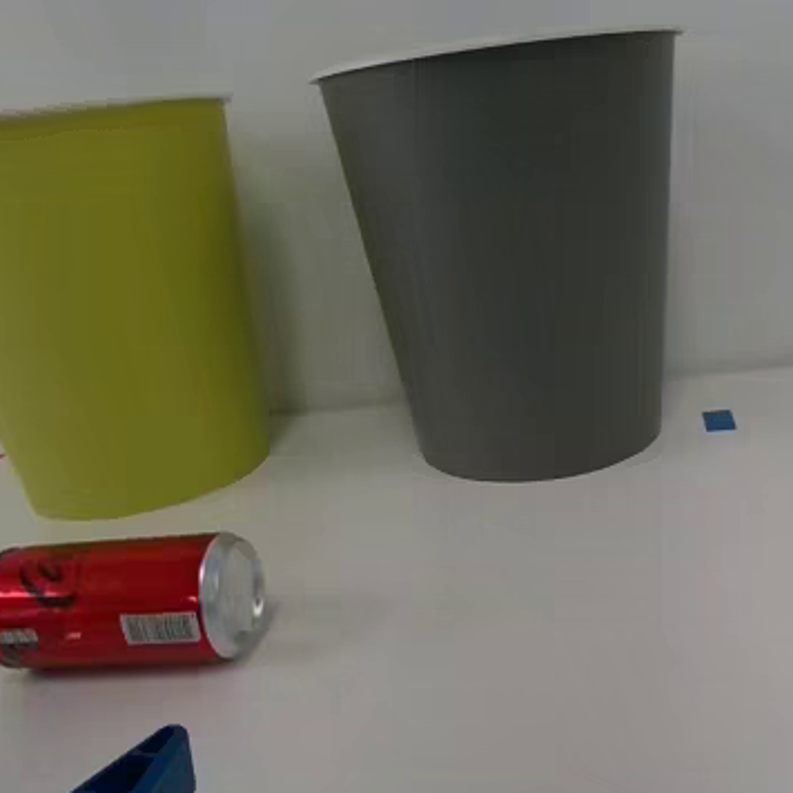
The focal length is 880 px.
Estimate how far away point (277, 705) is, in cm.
33.5
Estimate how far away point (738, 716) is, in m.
0.298
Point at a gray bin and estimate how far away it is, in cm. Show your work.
Location: (517, 243)
Endpoints: (494, 45), (548, 478)
Apparent size = sqrt((548 - 494)**2 + (478 - 45)**2) = 436 px
True size ~ 22.6 cm
Depth = focal length * true size / apparent size = 880 * 22.6 / 436 = 45.6 cm
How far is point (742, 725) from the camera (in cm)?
29.4
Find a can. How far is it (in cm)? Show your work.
Location: (197, 600)
Endpoints: (119, 539), (128, 664)
Apparent size = sqrt((128 - 119)**2 + (664 - 539)**2) = 125 px
True size ~ 5.1 cm
Depth = focal length * true size / apparent size = 880 * 5.1 / 125 = 35.9 cm
